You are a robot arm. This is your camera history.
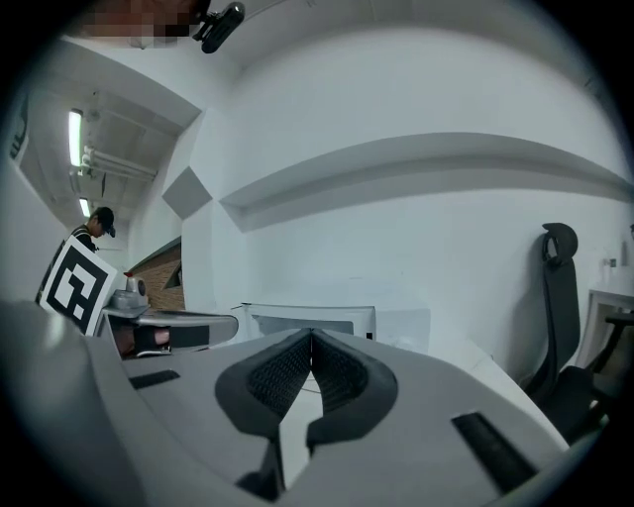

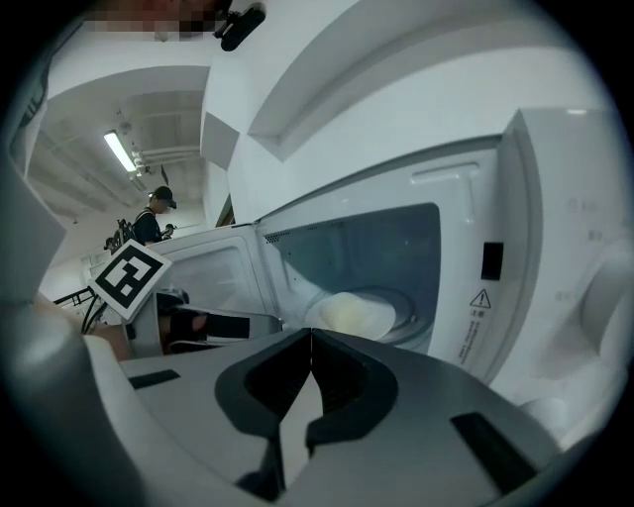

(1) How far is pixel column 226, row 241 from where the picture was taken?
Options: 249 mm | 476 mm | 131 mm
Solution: 249 mm
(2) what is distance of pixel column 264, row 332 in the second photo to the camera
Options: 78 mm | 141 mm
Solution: 141 mm
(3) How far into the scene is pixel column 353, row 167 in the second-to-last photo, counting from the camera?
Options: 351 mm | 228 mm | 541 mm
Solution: 541 mm
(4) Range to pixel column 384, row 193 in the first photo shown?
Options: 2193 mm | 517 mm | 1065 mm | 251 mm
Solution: 517 mm
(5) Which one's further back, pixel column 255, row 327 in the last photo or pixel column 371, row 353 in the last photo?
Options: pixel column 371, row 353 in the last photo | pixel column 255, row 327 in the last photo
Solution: pixel column 255, row 327 in the last photo
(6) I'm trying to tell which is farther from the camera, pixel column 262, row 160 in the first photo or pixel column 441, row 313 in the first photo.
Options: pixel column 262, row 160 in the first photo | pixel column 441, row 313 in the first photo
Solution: pixel column 262, row 160 in the first photo
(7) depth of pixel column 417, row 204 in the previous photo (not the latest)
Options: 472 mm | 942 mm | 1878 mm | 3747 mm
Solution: 472 mm
